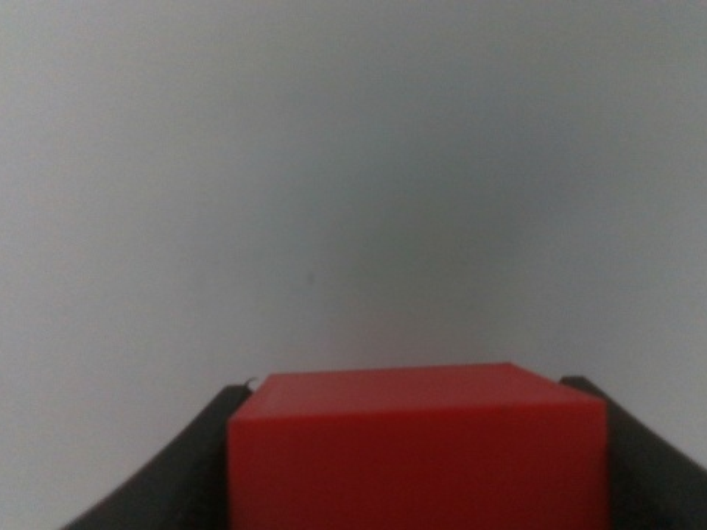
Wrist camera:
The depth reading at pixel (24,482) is 17.5 centimetres.
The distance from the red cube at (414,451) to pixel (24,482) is 12.6 centimetres.
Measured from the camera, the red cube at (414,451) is 9.4 centimetres away.
